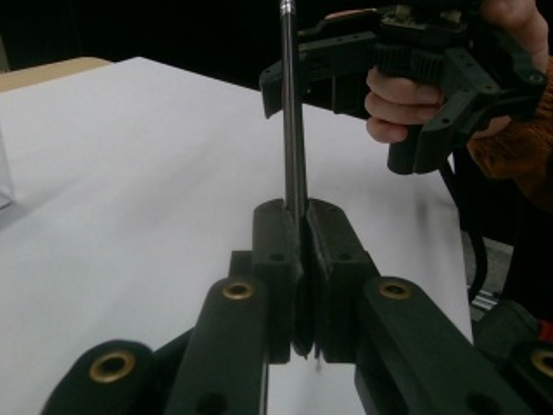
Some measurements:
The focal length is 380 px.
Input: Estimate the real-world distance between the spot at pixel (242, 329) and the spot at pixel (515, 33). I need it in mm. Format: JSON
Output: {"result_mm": 241}
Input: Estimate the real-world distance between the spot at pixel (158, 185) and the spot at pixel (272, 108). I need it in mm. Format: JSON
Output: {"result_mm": 141}
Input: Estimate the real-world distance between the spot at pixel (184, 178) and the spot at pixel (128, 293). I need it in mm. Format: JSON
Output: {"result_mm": 135}
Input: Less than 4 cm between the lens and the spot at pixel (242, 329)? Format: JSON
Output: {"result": false}
